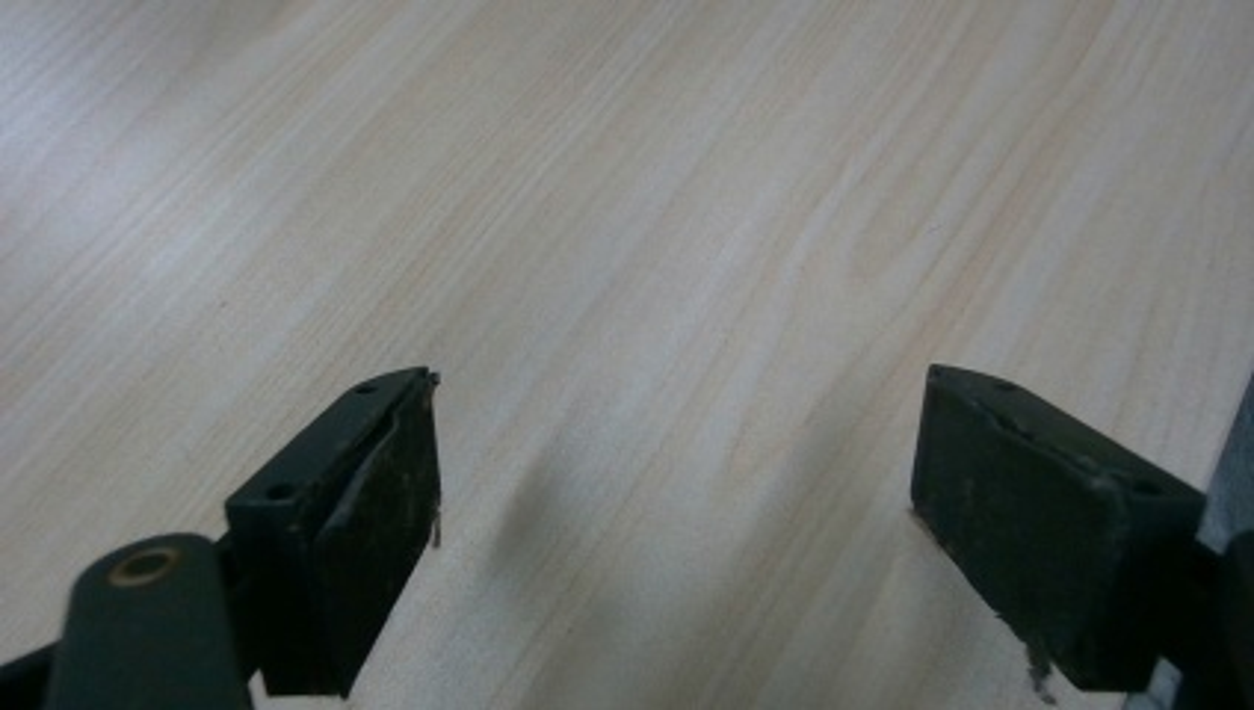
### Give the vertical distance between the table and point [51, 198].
0.000 m

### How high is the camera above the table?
0.115 m

